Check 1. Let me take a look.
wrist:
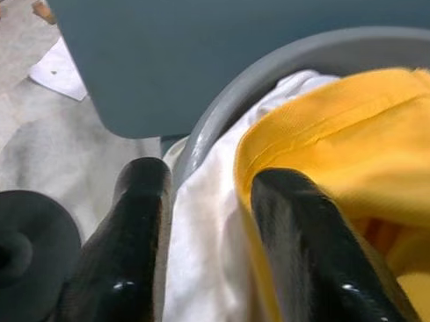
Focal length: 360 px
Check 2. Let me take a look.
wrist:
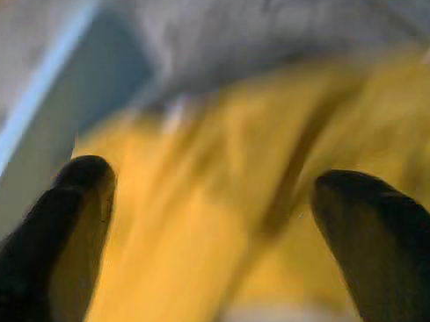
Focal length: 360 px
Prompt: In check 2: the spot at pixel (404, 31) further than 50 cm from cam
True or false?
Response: True

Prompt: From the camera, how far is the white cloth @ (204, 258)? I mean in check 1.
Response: Approximately 14.8 cm

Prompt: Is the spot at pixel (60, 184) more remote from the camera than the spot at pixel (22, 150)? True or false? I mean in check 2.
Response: False

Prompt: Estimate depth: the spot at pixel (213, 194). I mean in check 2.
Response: Approximately 21.8 cm

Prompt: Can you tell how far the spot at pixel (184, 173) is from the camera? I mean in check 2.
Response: Approximately 23.5 cm

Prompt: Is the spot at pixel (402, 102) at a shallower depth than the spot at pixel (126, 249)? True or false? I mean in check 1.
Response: False

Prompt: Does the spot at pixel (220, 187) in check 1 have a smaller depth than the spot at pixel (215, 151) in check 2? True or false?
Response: True

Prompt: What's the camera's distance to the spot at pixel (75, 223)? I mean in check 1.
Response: Approximately 77.5 cm

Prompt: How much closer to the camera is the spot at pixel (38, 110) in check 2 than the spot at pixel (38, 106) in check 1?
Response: 59.2 cm

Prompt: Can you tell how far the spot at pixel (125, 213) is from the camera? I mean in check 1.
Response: Approximately 6.8 cm

